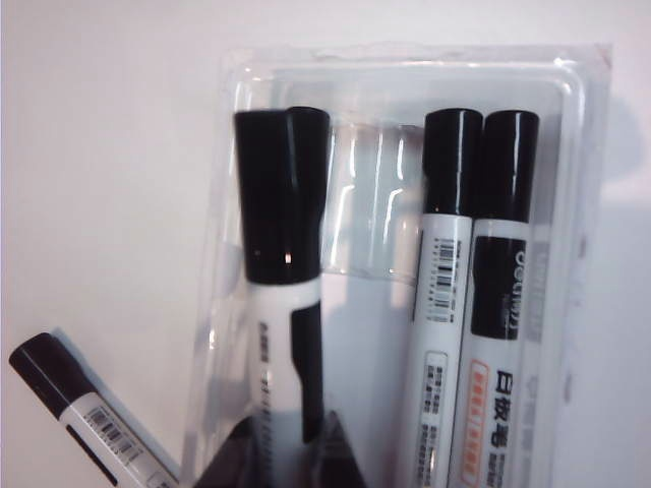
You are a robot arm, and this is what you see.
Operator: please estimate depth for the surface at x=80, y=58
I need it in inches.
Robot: about 7.3 inches
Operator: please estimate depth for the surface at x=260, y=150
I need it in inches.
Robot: about 3.1 inches
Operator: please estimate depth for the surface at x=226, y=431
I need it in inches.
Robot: about 6.5 inches
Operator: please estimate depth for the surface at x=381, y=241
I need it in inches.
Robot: about 5.7 inches
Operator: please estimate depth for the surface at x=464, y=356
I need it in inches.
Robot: about 5.2 inches
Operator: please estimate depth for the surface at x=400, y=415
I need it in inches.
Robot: about 5.6 inches
